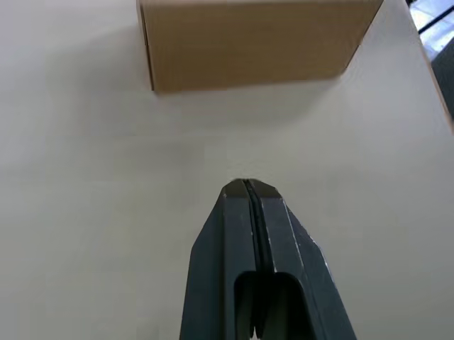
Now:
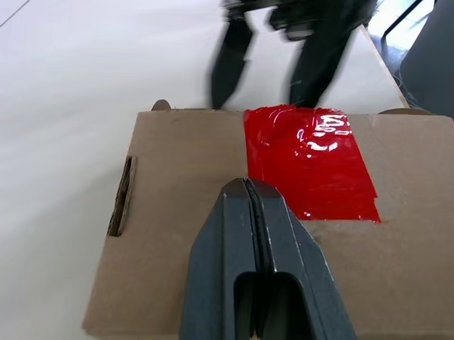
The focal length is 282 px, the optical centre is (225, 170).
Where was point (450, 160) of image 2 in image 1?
out of view
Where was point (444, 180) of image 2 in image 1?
out of view
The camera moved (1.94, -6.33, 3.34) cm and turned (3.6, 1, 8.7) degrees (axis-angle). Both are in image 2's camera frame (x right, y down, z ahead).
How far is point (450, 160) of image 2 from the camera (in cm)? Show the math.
Match in image 1: out of view, so can't triangulate
Depth by eye ≈ 11.5 cm
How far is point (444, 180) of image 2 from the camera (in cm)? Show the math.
Match in image 1: out of view, so can't triangulate
Depth by eye ≈ 10.9 cm
